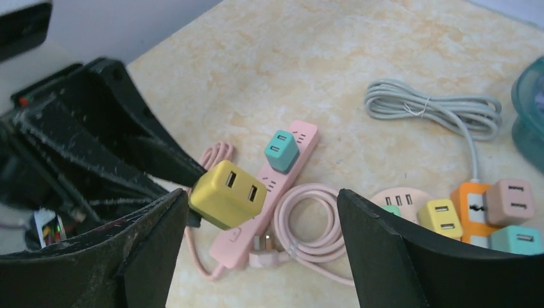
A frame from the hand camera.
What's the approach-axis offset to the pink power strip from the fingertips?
~0.053 m
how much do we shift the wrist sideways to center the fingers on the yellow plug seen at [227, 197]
0.024 m to the left
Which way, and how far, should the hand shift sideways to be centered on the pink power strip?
0.049 m to the left
